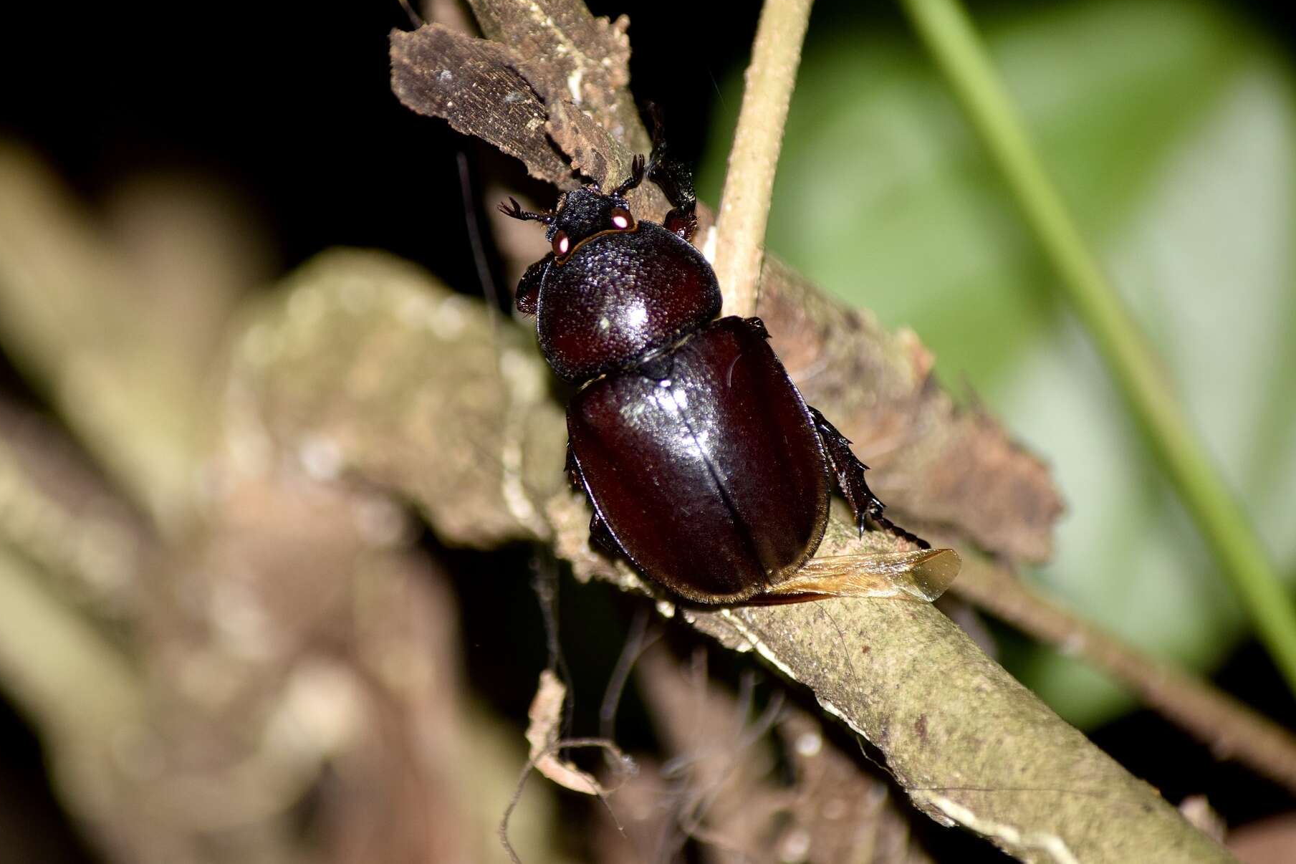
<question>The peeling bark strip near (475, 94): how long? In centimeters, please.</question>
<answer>2.0 centimetres.</answer>
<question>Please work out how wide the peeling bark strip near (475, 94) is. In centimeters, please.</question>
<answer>0.8 centimetres.</answer>
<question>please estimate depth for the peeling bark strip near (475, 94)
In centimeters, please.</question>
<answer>14.3 centimetres.</answer>
